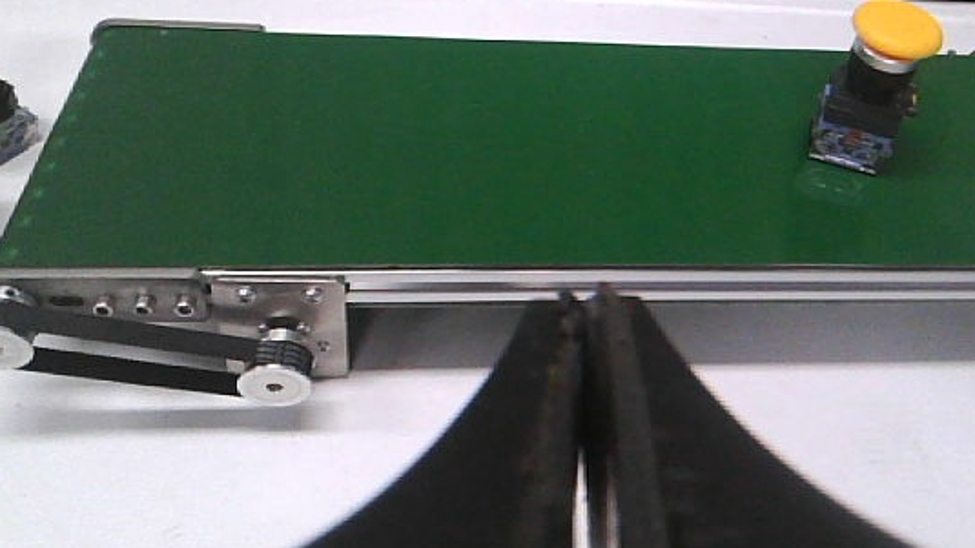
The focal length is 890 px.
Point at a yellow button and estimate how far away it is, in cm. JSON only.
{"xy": [895, 28], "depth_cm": 38.8}
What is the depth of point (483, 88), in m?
0.43
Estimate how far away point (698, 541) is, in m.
0.06
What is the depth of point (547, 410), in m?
0.09
